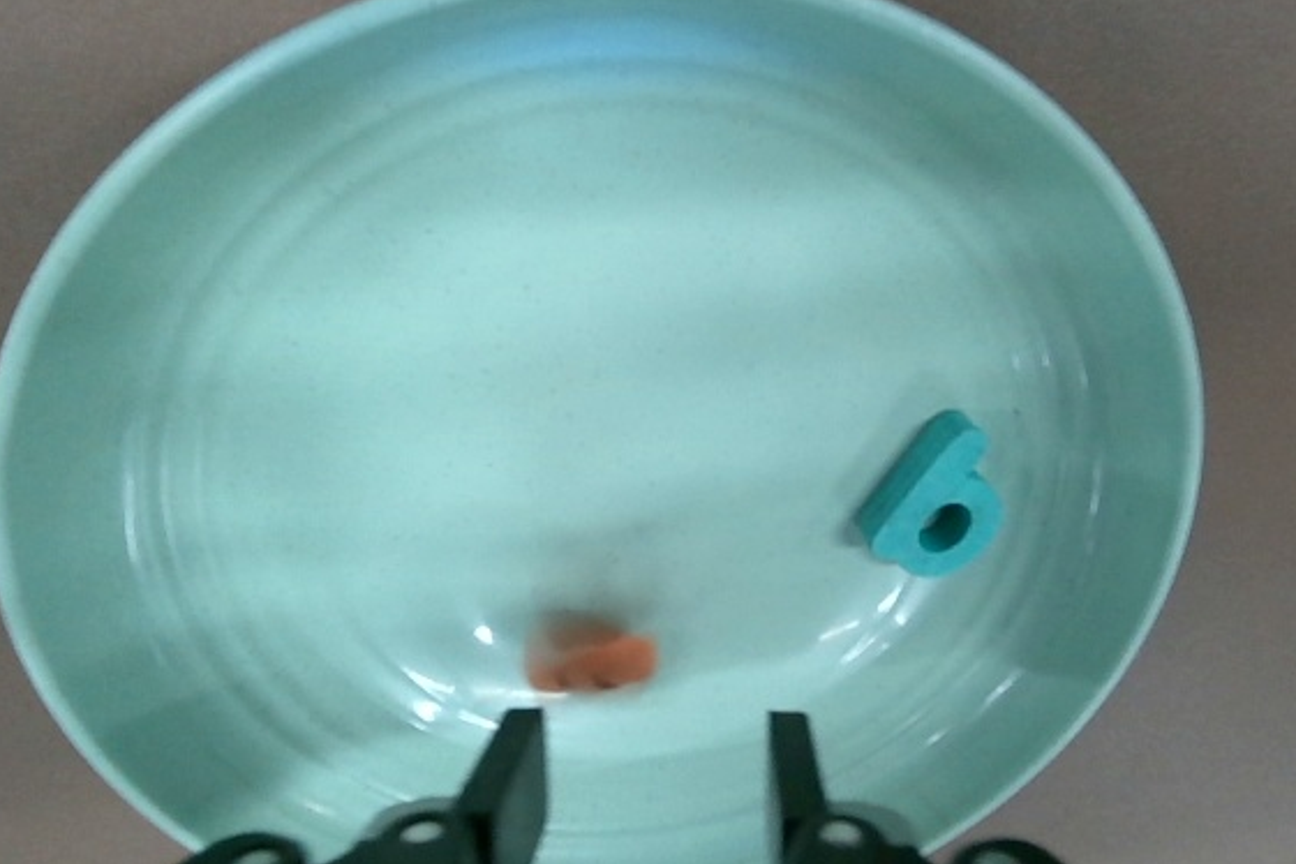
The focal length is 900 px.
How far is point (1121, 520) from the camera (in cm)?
16.9
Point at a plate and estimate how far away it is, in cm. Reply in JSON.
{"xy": [255, 410], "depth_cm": 14.5}
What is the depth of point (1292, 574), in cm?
21.2
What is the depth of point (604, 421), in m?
0.159
